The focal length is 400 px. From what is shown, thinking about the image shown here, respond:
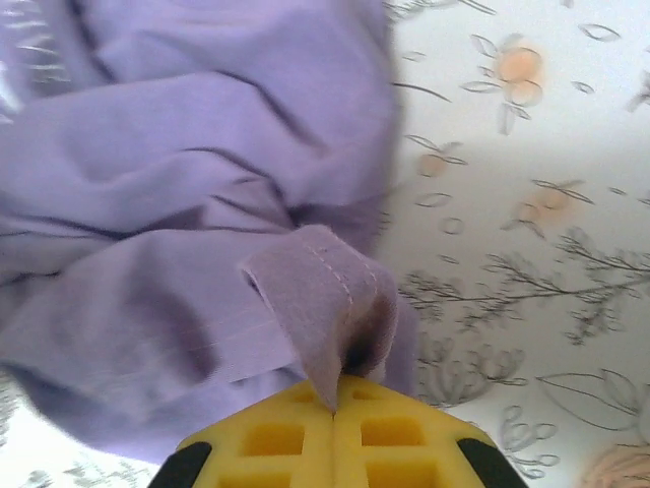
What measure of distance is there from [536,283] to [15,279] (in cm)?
20.9

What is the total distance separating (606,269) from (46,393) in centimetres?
18.1

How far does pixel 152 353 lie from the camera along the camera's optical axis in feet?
0.401

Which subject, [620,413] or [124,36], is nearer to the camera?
[620,413]

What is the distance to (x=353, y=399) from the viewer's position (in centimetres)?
7.8

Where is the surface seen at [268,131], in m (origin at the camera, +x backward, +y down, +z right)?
(-0.152, -0.043, -0.023)

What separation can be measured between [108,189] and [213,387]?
0.296ft

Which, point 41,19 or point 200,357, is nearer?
point 200,357

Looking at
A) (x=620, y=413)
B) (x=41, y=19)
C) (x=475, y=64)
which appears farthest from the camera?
(x=41, y=19)

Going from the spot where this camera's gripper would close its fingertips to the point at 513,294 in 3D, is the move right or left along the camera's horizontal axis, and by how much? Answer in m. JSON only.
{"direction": "right", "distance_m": 0.058}

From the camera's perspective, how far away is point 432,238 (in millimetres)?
137

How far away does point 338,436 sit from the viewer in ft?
0.212

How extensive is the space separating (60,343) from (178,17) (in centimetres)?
13.1

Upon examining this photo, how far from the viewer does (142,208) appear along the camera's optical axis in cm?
16.3

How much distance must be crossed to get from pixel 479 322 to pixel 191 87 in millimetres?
137

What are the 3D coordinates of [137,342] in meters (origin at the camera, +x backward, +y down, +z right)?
(-0.122, 0.031, -0.059)

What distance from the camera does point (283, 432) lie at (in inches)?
2.81

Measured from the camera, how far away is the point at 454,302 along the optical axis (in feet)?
0.434

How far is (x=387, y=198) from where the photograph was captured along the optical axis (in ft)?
0.472

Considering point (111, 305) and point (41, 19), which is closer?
point (111, 305)

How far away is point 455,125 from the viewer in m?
0.137

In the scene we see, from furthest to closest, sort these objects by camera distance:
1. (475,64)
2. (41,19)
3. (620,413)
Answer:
(41,19)
(475,64)
(620,413)

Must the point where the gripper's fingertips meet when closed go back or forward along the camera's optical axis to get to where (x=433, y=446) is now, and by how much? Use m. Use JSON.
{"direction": "back", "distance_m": 0.032}

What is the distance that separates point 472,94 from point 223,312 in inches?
4.39

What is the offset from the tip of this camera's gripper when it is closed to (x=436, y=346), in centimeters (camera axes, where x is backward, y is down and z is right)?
(-4.0, -0.1, 3.5)

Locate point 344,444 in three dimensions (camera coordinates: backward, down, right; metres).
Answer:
(-0.062, 0.032, 0.003)

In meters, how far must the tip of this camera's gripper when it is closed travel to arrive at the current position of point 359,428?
0.026
